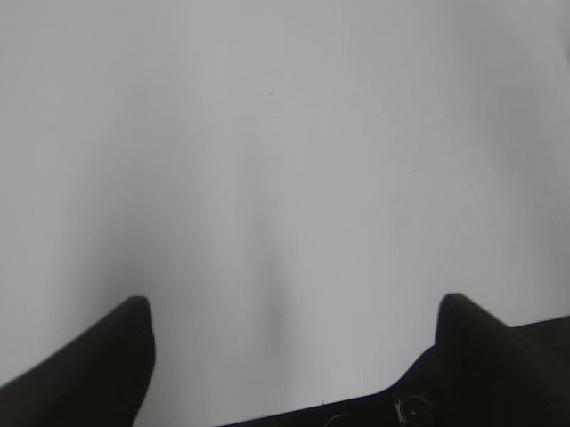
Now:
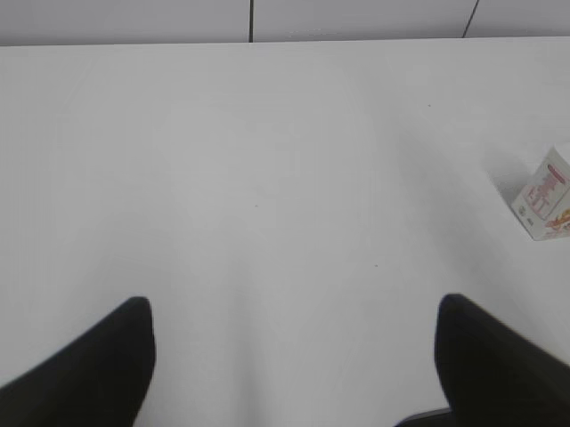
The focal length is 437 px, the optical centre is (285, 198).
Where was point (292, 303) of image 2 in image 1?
[312, 224]
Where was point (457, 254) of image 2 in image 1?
[508, 160]
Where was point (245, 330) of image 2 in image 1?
[260, 255]
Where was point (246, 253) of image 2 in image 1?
[258, 163]
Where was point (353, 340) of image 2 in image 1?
[379, 266]
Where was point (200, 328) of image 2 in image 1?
[211, 254]
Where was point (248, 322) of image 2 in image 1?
[263, 246]
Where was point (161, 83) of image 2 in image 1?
out of view
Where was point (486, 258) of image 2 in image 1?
[542, 163]
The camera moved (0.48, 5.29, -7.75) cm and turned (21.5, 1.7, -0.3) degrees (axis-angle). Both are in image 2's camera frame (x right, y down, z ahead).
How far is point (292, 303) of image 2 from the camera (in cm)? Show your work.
Same point in image 1: (312, 224)
Lens distortion: small
With the camera's turn undone = (312, 224) rotated by (-21.5, -1.7, 0.3) degrees = (300, 401)
Parallax in y = 401 - 303 = 98 px
Pixels from centre = 401 - 198 = 203 px
Depth = (focal length * move down - pixels from centre * move ahead) / parallax = (437 * 5.29 - 203 * (-7.75)) / 98 = (2311.73 - (-1573.25)) / 98 = 3884.98 / 98 = 39.6 cm
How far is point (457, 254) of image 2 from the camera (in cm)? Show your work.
Same point in image 1: (508, 160)
Lens distortion: small
With the camera's turn undone = (508, 160) rotated by (-21.5, -1.7, 0.3) degrees = (500, 328)
Parallax in y = 328 - 254 = 74 px
Pixels from centre = 328 - 198 = 130 px
Depth = (focal length * move down - pixels from centre * move ahead) / parallax = (437 * 5.29 - 130 * (-7.75)) / 74 = (2311.73 - (-1007.5)) / 74 = 3319.23 / 74 = 44.9 cm
